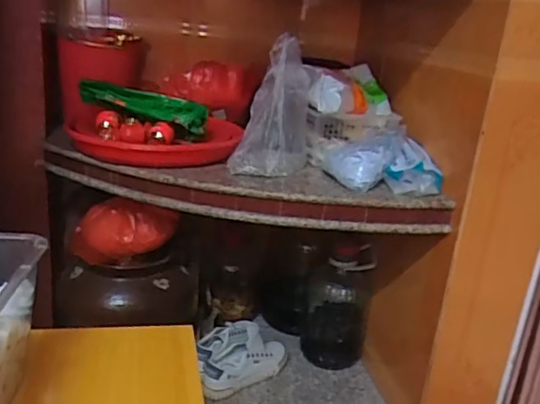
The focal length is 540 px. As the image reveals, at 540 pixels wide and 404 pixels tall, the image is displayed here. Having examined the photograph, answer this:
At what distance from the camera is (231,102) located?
51.42 inches

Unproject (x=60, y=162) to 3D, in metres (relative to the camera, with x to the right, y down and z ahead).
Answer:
(-0.432, -0.082, 1.121)

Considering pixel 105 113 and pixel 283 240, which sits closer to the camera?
pixel 105 113

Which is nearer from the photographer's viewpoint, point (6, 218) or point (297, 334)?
point (6, 218)

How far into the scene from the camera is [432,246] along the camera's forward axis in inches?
41.15

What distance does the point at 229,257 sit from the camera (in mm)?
1418

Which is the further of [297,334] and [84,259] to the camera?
[297,334]

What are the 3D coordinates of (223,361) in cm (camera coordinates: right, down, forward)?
(-10.7, 36.7, 124.7)

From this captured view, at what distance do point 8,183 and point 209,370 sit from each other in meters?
0.599

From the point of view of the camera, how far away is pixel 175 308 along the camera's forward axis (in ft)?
4.080

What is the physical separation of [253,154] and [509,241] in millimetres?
495

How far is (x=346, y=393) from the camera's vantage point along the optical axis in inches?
49.97

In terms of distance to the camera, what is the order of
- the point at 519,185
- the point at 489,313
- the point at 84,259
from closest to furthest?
the point at 519,185, the point at 489,313, the point at 84,259

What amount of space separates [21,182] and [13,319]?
0.734m

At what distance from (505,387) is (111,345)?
83.4 centimetres

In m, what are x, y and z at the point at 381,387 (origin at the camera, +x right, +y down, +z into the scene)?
(0.275, 0.458, 1.343)

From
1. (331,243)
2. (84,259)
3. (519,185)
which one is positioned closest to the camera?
(519,185)

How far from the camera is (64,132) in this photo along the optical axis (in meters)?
1.057

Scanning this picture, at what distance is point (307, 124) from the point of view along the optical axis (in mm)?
1091

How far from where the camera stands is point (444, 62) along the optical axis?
1022 mm

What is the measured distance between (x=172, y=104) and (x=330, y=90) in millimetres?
319

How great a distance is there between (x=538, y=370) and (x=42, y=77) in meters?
1.171

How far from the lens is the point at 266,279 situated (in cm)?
154.2
